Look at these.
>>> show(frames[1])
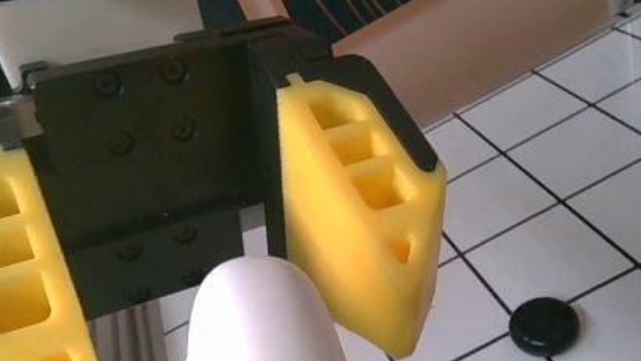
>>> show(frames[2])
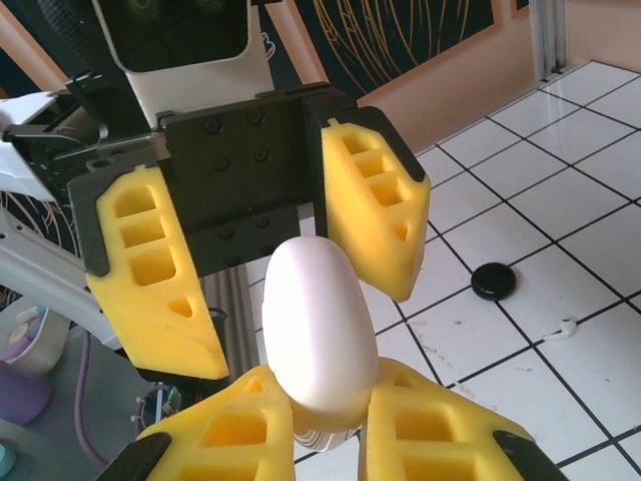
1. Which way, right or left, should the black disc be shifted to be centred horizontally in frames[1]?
left
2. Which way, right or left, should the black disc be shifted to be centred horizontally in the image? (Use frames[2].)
left
